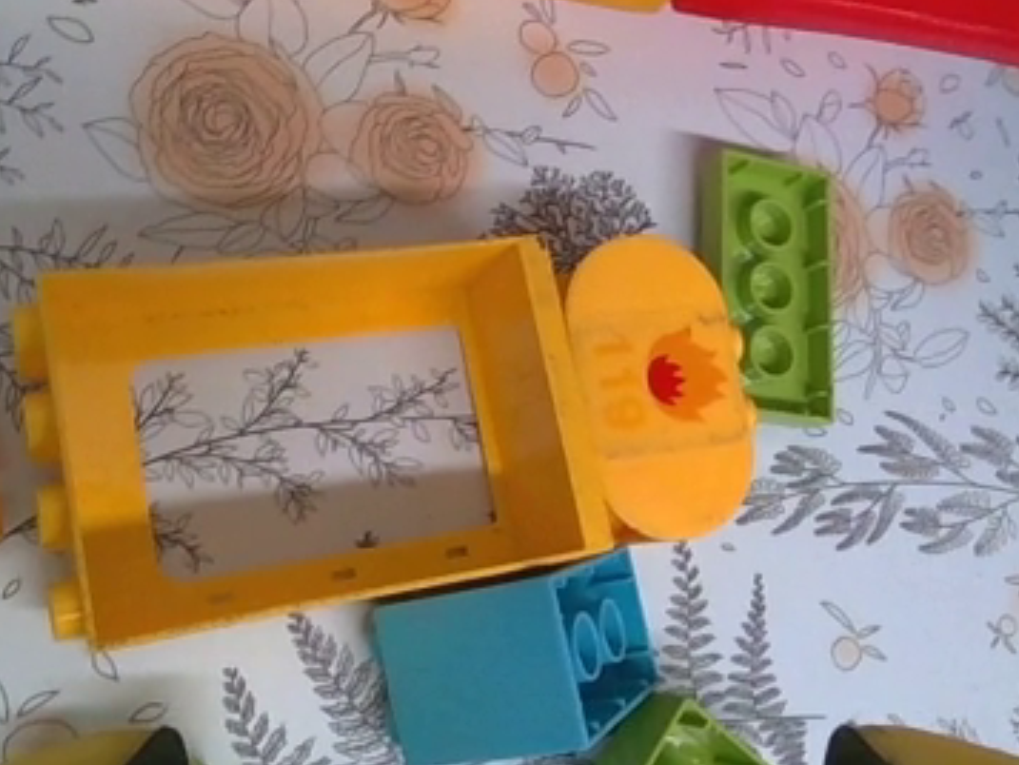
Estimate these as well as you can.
Measured from the blue block near <512, 657>, is the green flat brick near <772, 281> up or down in the camera frame?
up
Is the blue block near <512, 657> too wide to fit between gripper fingers that open to 2 cm?
yes
Which direction, right or left, would a robot push the green flat brick near <772, 281> to get it to the blue block near <512, 657>?
left
